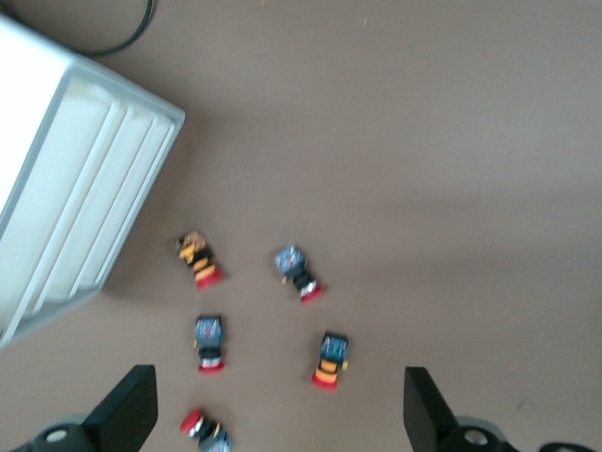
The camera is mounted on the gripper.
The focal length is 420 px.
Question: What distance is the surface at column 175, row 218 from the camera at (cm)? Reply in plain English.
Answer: I'd say 59.5cm.

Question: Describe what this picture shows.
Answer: Five small, colourful objects with red ends lie scattered on a plain greyish-brown surface beside a white ridged container, with two dark gripper fingers at the bottom edge.

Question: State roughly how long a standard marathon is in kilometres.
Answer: About 42 kilometres

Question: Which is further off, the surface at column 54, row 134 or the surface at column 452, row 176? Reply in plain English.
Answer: The surface at column 452, row 176, I'd say.

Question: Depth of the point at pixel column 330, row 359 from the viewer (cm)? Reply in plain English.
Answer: 58.5cm from the camera.

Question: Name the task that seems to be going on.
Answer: Probably picking up small scattered objects

